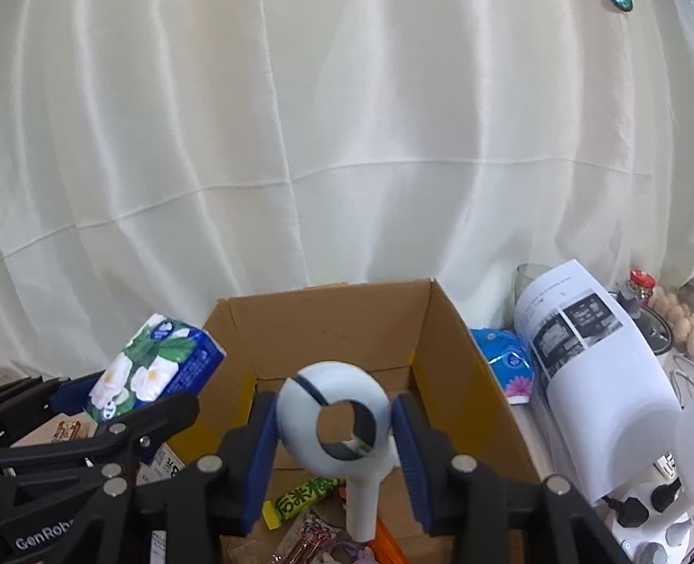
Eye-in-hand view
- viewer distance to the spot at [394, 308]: 0.368m
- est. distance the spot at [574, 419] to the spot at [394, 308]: 0.242m
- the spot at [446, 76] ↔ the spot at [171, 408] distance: 0.389m
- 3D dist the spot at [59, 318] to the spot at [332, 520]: 0.504m
